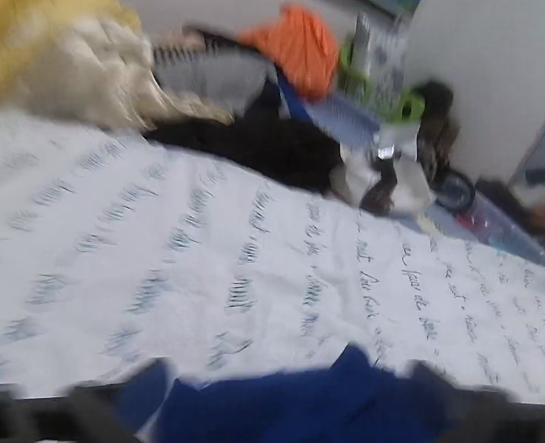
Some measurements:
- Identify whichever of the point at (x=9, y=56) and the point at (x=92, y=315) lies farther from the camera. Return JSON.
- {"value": "point at (x=9, y=56)"}
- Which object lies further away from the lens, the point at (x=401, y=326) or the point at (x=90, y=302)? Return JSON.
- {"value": "point at (x=401, y=326)"}
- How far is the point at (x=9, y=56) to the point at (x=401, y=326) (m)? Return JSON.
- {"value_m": 0.605}
